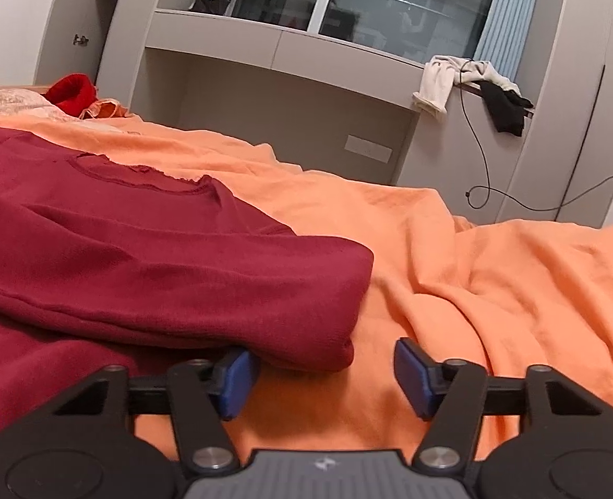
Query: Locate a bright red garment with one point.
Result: <72, 92>
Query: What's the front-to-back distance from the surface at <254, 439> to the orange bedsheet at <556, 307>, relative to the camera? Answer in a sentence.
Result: The orange bedsheet at <556, 307> is 0.086 m farther back.
